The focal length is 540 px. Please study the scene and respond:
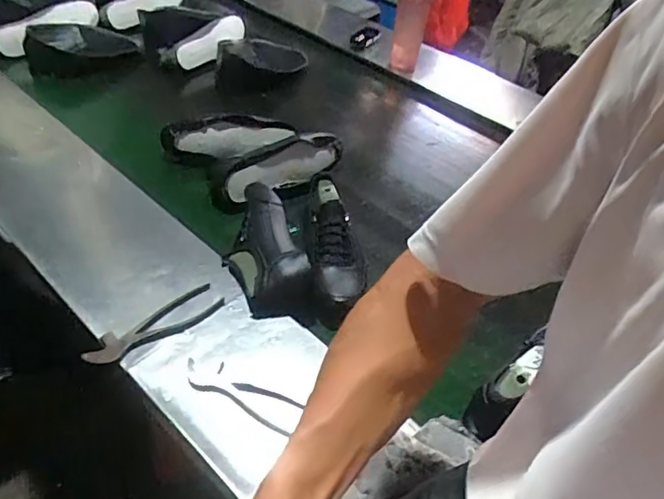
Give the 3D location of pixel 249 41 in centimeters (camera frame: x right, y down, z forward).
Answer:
(-21.6, -54.6, 141.0)

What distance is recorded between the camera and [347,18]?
237.9 centimetres

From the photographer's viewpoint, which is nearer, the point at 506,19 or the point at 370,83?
the point at 370,83

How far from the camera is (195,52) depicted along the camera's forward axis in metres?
1.372

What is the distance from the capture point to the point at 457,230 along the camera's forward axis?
35.9 cm

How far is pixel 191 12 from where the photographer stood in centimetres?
164.3

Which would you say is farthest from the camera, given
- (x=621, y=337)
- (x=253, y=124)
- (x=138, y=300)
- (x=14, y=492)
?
(x=14, y=492)

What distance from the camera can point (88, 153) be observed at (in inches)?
40.74

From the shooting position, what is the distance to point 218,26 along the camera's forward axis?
1.438m

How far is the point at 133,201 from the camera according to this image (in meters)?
0.954

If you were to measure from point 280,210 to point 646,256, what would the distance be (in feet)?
2.155

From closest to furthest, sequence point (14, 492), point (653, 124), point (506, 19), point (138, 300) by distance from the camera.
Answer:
point (653, 124)
point (138, 300)
point (14, 492)
point (506, 19)

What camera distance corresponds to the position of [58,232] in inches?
34.96

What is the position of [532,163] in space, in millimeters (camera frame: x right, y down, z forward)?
(120, -52, 323)

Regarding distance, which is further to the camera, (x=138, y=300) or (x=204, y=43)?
(x=204, y=43)

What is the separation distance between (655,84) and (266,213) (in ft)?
2.169

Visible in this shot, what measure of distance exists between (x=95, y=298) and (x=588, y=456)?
0.703 metres

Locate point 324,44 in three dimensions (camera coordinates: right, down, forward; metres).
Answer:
(-0.021, -0.562, 1.475)

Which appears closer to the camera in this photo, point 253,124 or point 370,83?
point 253,124

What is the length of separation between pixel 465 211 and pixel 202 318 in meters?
0.527

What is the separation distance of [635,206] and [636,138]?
3.4 centimetres

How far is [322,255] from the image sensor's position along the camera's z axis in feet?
2.800

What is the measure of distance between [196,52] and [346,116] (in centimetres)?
45.7
